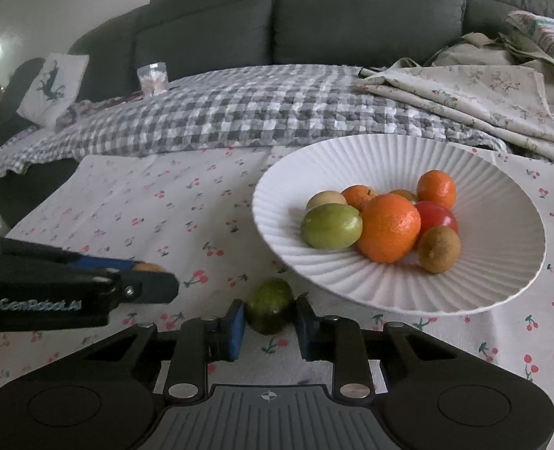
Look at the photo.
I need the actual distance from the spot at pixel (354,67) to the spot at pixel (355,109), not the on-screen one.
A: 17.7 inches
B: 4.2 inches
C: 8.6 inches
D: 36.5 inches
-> A
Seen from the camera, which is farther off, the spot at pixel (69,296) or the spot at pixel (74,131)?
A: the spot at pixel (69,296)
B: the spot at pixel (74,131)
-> B
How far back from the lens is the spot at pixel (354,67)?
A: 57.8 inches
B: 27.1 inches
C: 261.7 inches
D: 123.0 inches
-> B
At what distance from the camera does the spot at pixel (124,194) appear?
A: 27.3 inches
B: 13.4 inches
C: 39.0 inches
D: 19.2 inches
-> B
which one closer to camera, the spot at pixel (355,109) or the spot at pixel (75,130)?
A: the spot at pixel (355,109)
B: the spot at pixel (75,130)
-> A
